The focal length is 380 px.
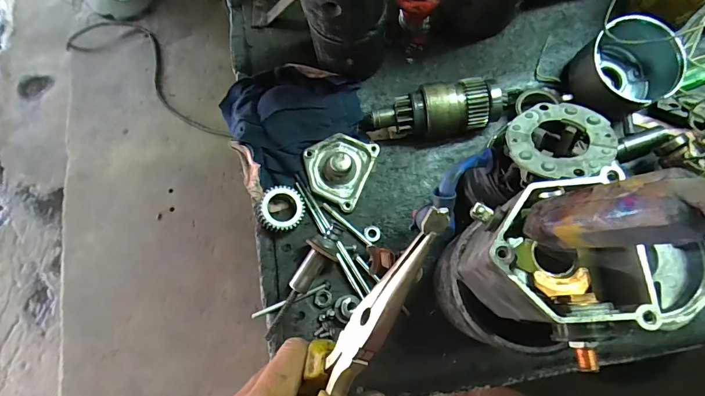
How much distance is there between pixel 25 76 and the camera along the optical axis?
1867 mm

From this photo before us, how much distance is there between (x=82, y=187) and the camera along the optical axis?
4.577 ft

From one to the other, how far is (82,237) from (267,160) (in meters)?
1.22

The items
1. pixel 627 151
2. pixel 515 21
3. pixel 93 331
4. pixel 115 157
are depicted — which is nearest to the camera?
pixel 627 151

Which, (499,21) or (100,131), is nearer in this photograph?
(499,21)

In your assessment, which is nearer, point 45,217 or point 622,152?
point 622,152

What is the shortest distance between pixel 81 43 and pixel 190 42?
0.40 metres

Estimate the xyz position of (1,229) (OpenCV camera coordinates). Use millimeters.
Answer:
(-1487, 134, 1628)

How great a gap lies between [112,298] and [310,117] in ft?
3.78

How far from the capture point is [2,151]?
1.76 m

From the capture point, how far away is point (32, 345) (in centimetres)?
152.9

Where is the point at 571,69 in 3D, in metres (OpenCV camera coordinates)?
(0.237, -0.139, 0.416)

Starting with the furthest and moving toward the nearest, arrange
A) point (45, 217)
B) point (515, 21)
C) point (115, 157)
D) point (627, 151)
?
point (45, 217), point (115, 157), point (515, 21), point (627, 151)

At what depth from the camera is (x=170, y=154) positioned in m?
1.38

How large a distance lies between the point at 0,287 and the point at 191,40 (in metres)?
1.27

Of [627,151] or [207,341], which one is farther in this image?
[207,341]

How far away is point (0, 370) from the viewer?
1.48 metres

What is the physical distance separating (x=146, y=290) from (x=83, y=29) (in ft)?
3.58

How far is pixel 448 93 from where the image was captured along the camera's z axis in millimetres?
394

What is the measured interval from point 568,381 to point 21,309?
2.01 metres

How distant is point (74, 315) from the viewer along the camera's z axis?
1240 millimetres

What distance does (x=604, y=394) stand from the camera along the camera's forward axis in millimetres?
1101

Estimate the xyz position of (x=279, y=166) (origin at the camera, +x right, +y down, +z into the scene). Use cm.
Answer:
(-8.1, -3.4, 42.6)
